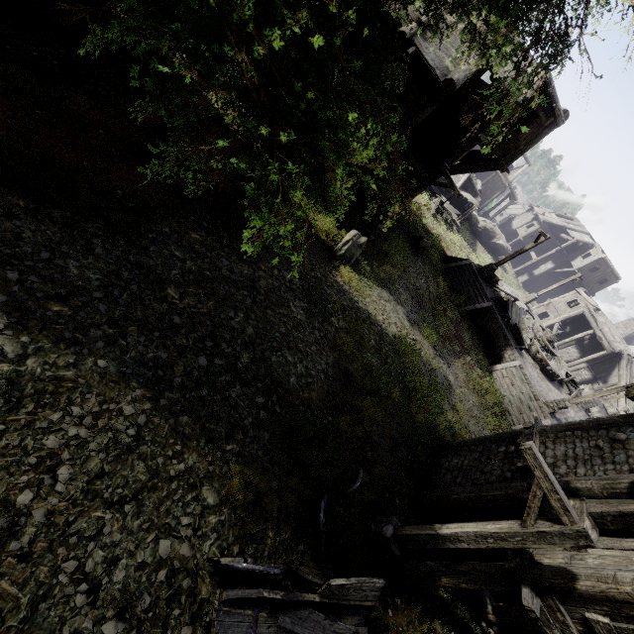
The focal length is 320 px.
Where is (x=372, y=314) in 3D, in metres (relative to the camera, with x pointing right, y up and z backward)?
(2.33, 0.10, -13.17)

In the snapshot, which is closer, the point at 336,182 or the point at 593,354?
the point at 336,182

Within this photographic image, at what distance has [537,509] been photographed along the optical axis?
505 centimetres

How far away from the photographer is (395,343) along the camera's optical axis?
13.2m

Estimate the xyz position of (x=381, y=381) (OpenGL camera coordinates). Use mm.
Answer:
(2172, -2172, -10609)

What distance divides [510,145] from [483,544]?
17368mm

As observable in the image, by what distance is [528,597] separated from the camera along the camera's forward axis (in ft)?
18.2

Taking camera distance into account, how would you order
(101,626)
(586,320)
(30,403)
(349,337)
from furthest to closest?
(586,320) > (349,337) > (30,403) > (101,626)

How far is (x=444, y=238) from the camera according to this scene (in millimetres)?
28141

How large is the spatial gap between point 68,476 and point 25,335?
2290mm

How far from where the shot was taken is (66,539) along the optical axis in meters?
4.08

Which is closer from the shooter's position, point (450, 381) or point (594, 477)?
point (594, 477)

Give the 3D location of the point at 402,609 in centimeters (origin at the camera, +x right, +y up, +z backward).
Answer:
(191, -651, -705)

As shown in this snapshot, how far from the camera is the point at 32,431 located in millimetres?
4406

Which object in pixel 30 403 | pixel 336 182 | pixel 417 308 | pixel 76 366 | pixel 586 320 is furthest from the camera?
pixel 586 320

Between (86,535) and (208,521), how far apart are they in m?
1.73

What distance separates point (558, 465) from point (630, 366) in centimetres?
3727

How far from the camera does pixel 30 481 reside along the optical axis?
4137mm

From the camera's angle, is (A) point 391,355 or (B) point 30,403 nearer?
(B) point 30,403

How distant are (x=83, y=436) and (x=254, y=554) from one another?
3431 millimetres

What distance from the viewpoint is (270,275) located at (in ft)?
32.6

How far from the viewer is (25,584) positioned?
3670mm

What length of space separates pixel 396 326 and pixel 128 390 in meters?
11.0
